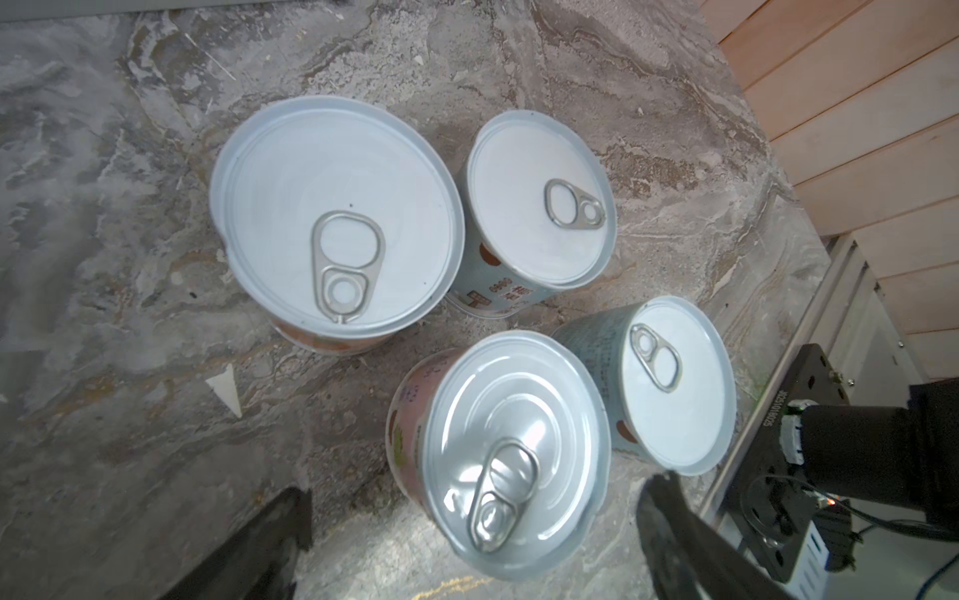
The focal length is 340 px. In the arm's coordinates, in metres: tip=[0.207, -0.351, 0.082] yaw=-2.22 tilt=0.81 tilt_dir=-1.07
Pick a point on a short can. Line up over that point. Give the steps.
Short can: at (497, 426)
Going straight down, the gripper lands at: (451, 494)
Error right in the image ≈ 0.016 m
Error up in the image ≈ 0.018 m
Image right, in the arm's axes = (cos(yaw), sin(yaw)) = (cos(-2.22), sin(-2.22)) = (-0.605, -0.797)
Image up, in the arm's axes = (-sin(yaw), cos(yaw)) = (0.797, -0.605)
Move = error right * image right + error up * image up = 0.016 * (-0.605, -0.797) + 0.018 * (0.797, -0.605) = (0.005, -0.024) m
Target = tip + move = (0.207, -0.351) + (0.005, -0.024) = (0.212, -0.375) m
Distance to move = sqrt(0.005^2 + (-0.024)^2) = 0.025 m
Lined up already (within 0.02 m)? 0.025 >= 0.02, so no
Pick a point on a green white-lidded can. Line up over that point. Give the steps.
Green white-lidded can: at (651, 351)
Going straight down, the gripper lands at: (451, 494)
Error right in the image ≈ 0.096 m
Error up in the image ≈ 0.047 m
Image right, in the arm's axes = (cos(yaw), sin(yaw)) = (cos(-2.22), sin(-2.22)) = (-0.605, -0.797)
Image up, in the arm's axes = (-sin(yaw), cos(yaw)) = (0.797, -0.605)
Move = error right * image right + error up * image up = 0.096 * (-0.605, -0.797) + 0.047 * (0.797, -0.605) = (-0.021, -0.105) m
Target = tip + move = (0.207, -0.351) + (-0.021, -0.105) = (0.186, -0.456) m
Distance to move = sqrt((-0.021)^2 + (-0.105)^2) = 0.107 m
Lined up already (within 0.02 m)? 0.107 >= 0.02, so no
